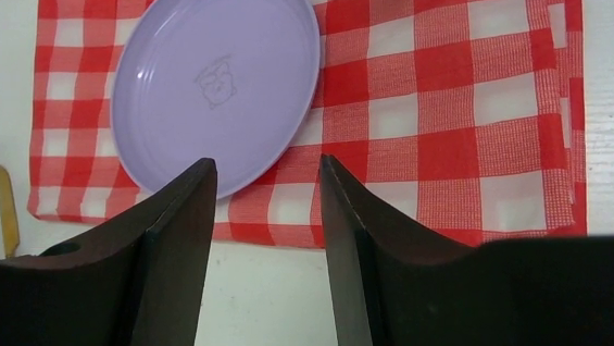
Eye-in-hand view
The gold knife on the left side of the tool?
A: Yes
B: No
A: Yes
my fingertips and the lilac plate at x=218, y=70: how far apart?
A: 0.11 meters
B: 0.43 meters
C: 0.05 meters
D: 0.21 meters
D: 0.21 meters
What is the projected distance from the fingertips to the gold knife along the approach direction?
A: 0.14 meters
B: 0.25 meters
A: 0.14 meters
